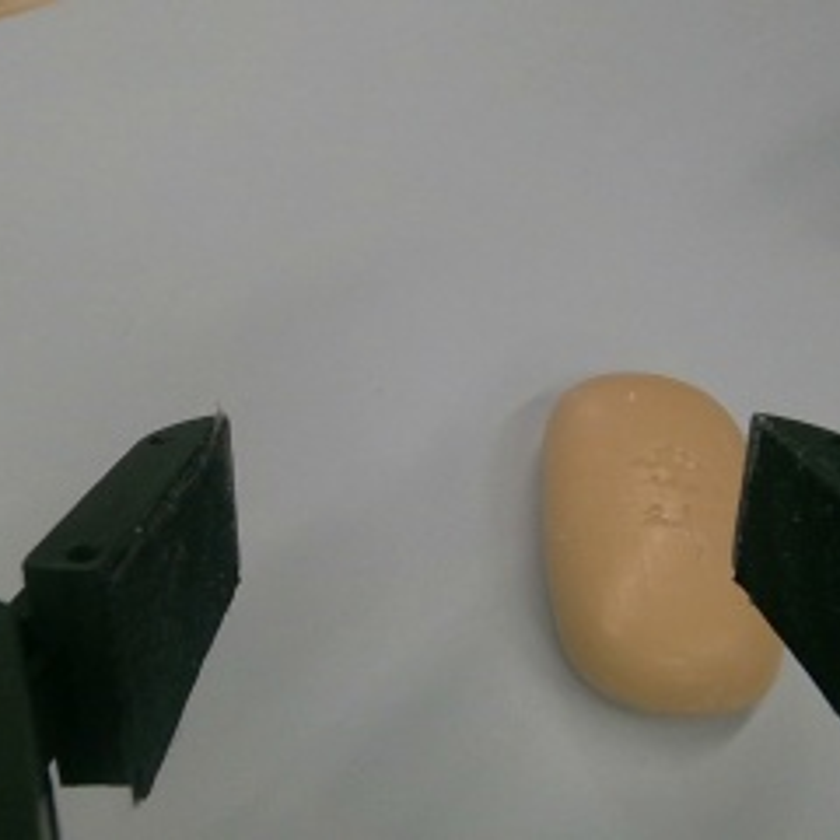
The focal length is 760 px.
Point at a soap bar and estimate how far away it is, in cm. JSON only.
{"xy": [670, 642], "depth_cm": 16.4}
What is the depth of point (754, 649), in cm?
16.6
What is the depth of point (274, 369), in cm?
22.8
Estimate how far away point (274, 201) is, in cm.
27.2
